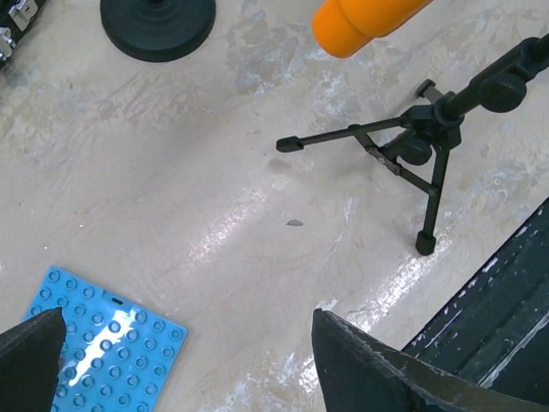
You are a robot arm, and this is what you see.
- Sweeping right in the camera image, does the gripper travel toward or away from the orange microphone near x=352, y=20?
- toward
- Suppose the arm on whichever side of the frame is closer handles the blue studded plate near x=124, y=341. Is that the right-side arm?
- no
